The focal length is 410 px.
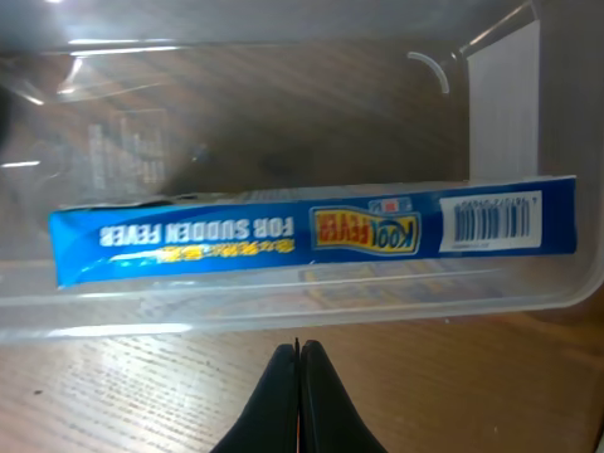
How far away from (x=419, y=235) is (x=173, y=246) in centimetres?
7.7

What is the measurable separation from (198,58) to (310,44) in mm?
62

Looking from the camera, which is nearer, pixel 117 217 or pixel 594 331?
pixel 117 217

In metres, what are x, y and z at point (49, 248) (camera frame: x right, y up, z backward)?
(-0.143, -0.012, -0.229)

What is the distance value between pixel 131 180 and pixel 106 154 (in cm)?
2.0

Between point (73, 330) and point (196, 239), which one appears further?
point (73, 330)

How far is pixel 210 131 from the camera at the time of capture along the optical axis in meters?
0.23

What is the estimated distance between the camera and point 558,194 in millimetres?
132

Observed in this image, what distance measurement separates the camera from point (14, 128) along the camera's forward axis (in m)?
0.22

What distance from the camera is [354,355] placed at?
249 millimetres

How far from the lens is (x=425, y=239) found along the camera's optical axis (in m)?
0.13

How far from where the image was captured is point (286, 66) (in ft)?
0.74

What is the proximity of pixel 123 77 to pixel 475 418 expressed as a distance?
0.963 ft

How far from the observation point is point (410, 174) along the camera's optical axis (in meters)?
0.24

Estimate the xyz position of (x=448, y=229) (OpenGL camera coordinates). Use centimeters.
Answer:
(4.6, -0.1, -13.0)

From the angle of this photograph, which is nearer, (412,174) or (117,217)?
(117,217)

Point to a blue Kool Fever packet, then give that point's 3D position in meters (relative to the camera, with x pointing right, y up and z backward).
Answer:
(315, 233), at (0.004, -0.002, -0.126)

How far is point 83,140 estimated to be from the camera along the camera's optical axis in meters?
0.22
